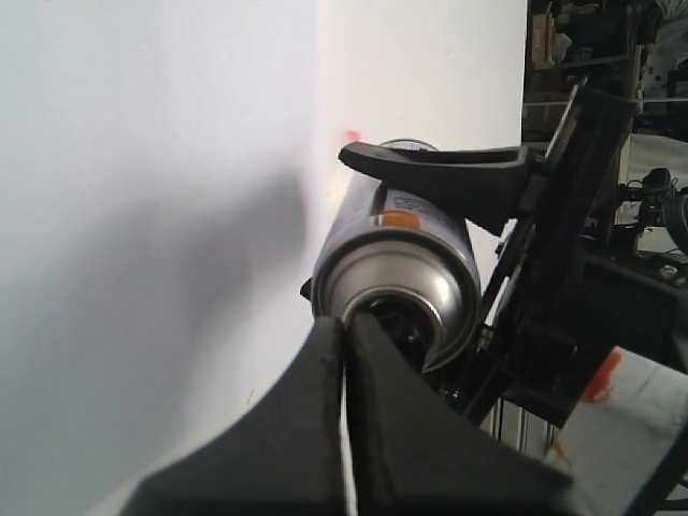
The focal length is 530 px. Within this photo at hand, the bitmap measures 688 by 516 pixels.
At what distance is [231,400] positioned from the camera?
26.4 cm

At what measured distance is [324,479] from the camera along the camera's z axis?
0.183ft

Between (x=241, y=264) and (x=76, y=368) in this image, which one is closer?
(x=76, y=368)

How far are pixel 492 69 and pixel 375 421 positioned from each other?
55.9 centimetres

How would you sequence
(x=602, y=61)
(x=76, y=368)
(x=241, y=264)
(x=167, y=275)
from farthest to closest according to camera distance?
(x=602, y=61), (x=241, y=264), (x=167, y=275), (x=76, y=368)

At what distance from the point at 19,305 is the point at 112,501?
9.3 centimetres

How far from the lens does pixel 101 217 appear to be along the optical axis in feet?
0.62

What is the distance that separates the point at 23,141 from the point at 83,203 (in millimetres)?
28

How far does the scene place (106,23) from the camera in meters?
0.18

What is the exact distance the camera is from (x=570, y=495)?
5.3 centimetres

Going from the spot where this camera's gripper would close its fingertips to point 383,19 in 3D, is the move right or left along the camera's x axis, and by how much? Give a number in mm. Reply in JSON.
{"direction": "right", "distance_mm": 25}

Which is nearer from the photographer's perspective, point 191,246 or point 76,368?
point 76,368

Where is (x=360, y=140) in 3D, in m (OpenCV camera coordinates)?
(0.011, -0.060, 0.337)

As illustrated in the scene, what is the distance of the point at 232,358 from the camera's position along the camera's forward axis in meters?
0.26

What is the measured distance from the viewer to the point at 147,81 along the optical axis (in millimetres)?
199

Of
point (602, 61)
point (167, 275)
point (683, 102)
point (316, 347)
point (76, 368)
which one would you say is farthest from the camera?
point (602, 61)

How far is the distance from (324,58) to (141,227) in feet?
0.48

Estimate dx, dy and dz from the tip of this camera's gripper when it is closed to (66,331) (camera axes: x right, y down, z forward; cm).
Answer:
(-9.7, 0.2, 6.4)

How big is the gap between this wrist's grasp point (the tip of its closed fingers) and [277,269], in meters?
0.17

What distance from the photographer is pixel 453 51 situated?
1.504 ft

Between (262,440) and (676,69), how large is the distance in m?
3.79

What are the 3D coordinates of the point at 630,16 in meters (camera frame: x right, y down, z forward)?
(1.789, -1.354, 3.323)

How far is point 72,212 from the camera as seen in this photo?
0.591ft

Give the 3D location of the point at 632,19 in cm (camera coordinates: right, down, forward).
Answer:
(178.6, -132.2, 329.4)

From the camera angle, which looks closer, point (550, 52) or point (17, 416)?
point (17, 416)

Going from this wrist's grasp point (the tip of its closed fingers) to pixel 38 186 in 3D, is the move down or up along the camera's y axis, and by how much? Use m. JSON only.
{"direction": "up", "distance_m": 0.047}

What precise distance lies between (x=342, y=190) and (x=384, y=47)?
104mm
